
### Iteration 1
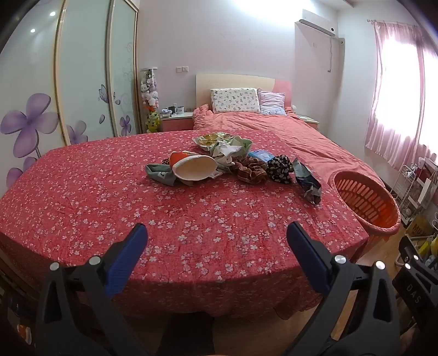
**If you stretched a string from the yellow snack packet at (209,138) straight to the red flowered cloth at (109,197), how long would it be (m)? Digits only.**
0.33

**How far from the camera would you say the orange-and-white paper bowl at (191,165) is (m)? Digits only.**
0.30

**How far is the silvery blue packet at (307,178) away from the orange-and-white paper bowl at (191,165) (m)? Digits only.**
0.22

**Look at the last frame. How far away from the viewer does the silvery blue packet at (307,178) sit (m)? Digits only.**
0.30


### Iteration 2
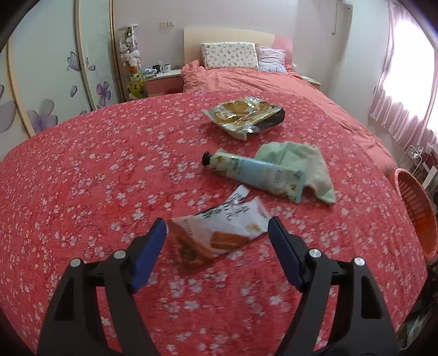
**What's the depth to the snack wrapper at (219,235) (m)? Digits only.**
0.13

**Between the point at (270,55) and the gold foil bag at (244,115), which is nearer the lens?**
gold foil bag at (244,115)

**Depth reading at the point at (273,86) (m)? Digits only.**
1.28

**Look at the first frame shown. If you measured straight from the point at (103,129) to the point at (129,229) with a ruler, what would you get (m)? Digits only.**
1.50

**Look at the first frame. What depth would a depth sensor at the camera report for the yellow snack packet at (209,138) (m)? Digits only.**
0.51

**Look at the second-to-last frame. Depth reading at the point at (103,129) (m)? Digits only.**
1.26

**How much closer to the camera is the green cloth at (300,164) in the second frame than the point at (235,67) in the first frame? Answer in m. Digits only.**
1.83

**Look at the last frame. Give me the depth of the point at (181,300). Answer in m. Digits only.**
0.10

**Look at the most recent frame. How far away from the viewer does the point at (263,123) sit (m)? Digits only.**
0.23

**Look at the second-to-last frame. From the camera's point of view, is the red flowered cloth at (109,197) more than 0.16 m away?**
yes

